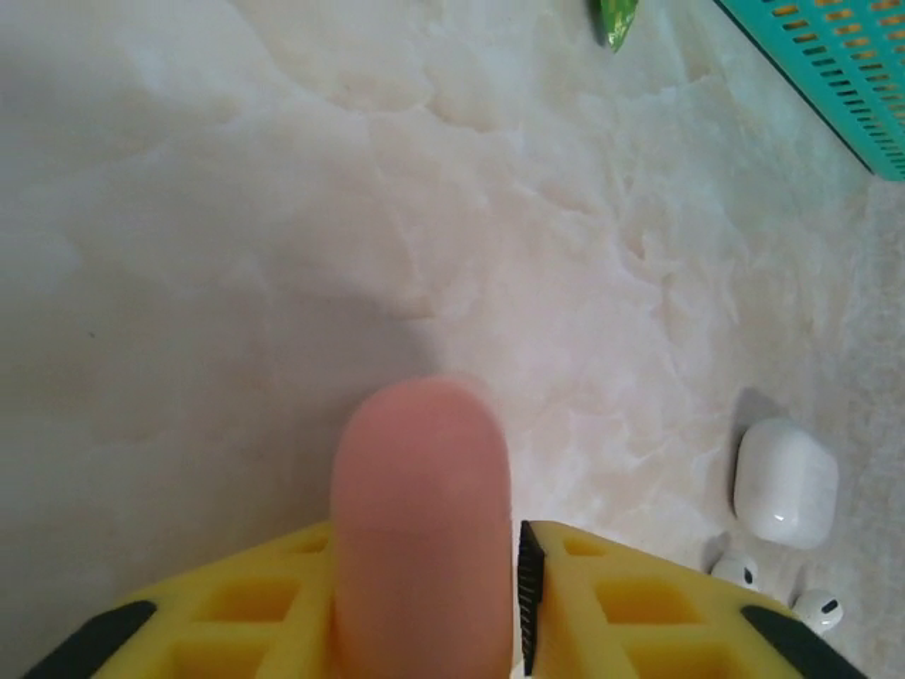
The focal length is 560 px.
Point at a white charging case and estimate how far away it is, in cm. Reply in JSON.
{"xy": [786, 474], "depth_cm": 19.5}
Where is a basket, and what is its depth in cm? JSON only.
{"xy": [837, 50], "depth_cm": 21.8}
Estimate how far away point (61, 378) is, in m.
0.076
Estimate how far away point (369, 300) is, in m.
0.108
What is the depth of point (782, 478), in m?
0.195
